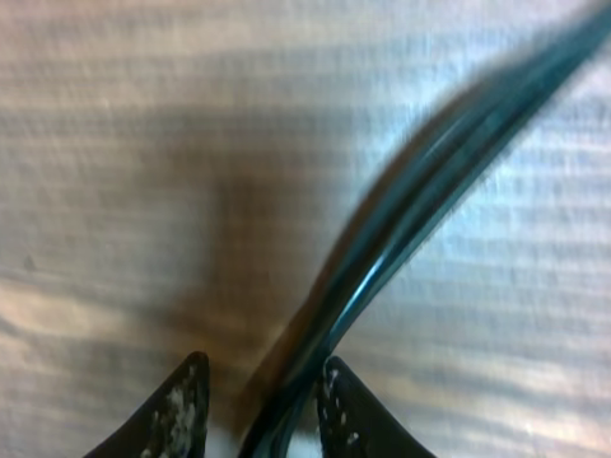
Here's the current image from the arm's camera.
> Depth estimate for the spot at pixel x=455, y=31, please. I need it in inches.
I'd estimate 3.8 inches.
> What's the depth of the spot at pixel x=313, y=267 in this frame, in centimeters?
Close to 9.8 centimeters.
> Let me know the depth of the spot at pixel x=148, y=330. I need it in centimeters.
That's 9.8 centimeters.
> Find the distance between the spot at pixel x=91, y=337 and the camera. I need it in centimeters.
Around 9.8 centimeters.
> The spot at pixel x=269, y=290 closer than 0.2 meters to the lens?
yes
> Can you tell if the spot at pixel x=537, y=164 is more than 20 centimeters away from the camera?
no
